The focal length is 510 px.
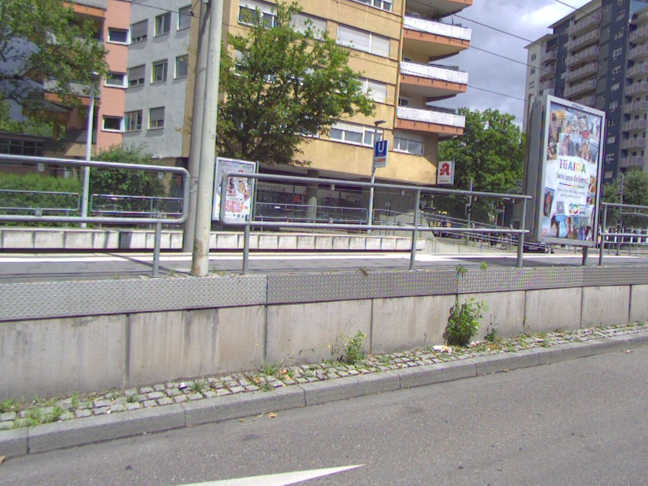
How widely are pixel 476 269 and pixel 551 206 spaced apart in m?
1.72

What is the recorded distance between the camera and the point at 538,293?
6.76 meters

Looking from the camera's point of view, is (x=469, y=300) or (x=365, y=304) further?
(x=469, y=300)

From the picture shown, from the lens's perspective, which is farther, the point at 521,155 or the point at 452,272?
the point at 521,155

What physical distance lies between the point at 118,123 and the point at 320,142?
13.7 meters

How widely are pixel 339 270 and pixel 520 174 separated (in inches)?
124

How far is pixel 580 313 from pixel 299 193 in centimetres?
2816

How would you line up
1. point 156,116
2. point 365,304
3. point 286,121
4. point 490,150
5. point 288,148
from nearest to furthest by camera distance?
point 365,304 < point 286,121 < point 288,148 < point 156,116 < point 490,150

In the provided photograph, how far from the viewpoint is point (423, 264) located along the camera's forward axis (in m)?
6.33

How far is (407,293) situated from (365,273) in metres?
0.60

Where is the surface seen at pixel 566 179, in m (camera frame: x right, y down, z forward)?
(3.35, -0.85, 7.09)

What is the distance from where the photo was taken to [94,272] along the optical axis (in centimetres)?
426

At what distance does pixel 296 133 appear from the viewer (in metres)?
25.2

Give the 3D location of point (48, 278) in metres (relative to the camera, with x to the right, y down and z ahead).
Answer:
(-2.09, 0.25, 3.91)

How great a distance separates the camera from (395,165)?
3300 centimetres

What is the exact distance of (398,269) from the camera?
5.55m

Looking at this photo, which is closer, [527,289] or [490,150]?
[527,289]

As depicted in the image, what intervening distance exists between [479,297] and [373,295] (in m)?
1.45

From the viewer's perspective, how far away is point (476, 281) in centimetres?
614

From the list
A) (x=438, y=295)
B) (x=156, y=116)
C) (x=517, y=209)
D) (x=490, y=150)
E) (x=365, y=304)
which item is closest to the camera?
(x=365, y=304)

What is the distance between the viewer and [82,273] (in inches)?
167

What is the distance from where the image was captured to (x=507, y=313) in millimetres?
6470

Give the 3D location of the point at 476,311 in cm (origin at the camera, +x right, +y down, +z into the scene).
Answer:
(177, 76, 603)
